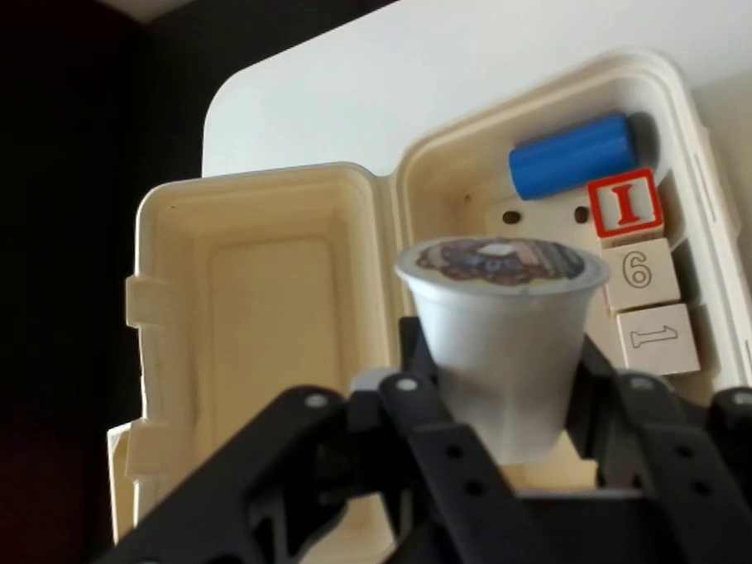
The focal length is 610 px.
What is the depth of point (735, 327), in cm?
25.3
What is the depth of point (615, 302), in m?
0.29
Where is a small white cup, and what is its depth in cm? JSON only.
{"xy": [515, 351], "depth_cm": 13.2}
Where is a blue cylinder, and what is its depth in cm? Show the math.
Location: (573, 157)
Edge pixels: (511, 178), (632, 138)
Span in pixels = √((632 − 511)² + (178 − 138)²) = 127 px
Real span ≈ 6.3 cm
Distance from the camera = focal length × real span / span in pixels = 610 × 6.3 / 127 = 30.3 cm
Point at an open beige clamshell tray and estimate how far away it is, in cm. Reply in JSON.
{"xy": [271, 298], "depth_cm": 37.2}
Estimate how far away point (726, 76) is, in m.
0.31
